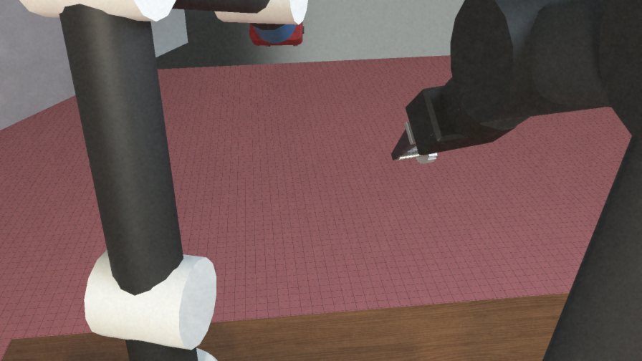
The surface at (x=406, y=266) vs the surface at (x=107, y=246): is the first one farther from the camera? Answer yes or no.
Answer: Yes
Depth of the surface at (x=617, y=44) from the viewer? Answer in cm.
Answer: 30.4 cm
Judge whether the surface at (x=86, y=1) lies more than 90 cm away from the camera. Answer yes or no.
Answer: No
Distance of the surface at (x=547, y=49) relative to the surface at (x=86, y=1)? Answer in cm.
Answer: 35.7 cm
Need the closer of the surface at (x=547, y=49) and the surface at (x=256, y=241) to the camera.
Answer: The surface at (x=547, y=49)
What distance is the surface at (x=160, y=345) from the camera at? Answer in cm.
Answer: 67.7 cm
